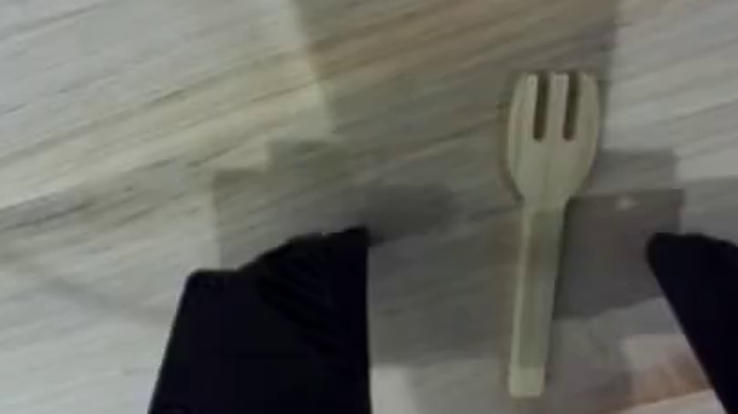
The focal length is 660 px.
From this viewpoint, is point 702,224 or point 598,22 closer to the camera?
point 598,22

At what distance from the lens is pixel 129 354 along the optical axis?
0.221m

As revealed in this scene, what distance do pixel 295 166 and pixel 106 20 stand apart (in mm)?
64

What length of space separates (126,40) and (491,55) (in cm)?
10.0

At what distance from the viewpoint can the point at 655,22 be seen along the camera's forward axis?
18.1 cm

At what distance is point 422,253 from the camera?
20.9 cm

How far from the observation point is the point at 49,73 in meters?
0.181

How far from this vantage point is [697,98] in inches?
7.53

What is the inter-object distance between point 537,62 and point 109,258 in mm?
141

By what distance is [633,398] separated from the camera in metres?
0.238

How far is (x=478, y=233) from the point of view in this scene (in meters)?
0.207

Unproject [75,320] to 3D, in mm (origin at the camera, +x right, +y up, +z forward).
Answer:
(-96, -37, 215)

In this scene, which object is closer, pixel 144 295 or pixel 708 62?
pixel 708 62

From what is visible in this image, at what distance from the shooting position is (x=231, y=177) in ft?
0.642

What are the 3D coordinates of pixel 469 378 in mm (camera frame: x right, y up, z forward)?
(35, -60, 231)

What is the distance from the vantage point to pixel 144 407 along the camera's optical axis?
231mm

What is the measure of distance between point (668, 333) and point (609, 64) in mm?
98

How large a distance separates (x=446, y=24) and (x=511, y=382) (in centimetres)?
12.4

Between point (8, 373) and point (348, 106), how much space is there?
148 millimetres

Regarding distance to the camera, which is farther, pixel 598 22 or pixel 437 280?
pixel 437 280

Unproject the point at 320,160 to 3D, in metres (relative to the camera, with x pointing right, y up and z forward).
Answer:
(-0.014, 0.014, 0.195)
